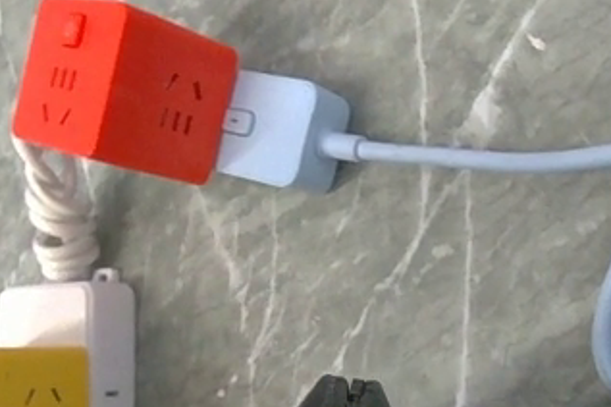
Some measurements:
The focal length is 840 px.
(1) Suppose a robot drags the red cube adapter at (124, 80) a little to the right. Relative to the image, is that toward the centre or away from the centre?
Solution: Toward the centre.
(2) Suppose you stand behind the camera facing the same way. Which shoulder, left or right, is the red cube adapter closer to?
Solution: Left.
